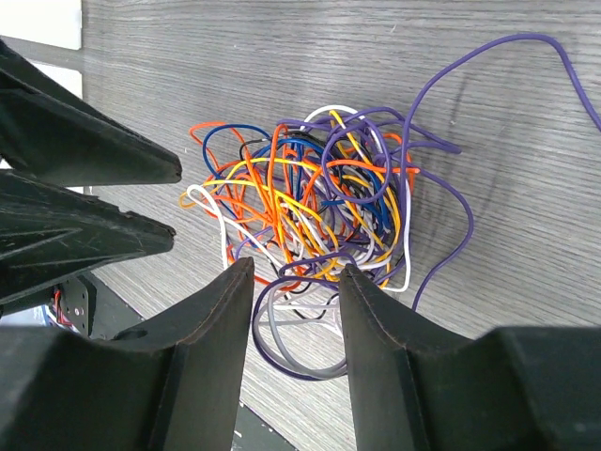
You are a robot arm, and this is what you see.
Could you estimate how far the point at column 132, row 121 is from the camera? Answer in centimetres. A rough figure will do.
31 centimetres

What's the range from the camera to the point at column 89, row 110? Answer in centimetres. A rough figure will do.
15 centimetres

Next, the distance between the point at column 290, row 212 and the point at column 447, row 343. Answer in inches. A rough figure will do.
4 inches

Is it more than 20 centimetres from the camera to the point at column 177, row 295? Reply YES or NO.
YES

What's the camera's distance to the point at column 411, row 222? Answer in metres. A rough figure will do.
0.18 metres

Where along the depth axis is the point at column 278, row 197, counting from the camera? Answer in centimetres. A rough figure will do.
17 centimetres

